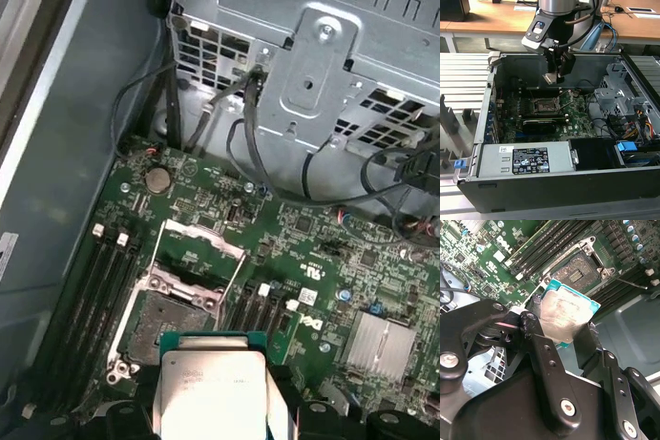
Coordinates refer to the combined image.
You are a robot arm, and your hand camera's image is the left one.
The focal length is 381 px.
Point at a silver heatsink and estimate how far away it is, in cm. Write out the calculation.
Location: (382, 343)
Edge pixels: (349, 337), (407, 357)
Size in the image = sqrt((407 - 349)**2 + (357 - 337)**2) = 61 px
Actual size ~ 4.6 cm
Distance from the camera = focal length * actual size / size in the image = 381 * 4.6 / 61 = 28.7 cm
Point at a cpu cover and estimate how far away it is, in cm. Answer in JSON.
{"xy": [200, 253], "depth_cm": 30.6}
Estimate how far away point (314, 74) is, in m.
0.23
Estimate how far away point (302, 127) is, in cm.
22.9
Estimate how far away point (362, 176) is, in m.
0.30
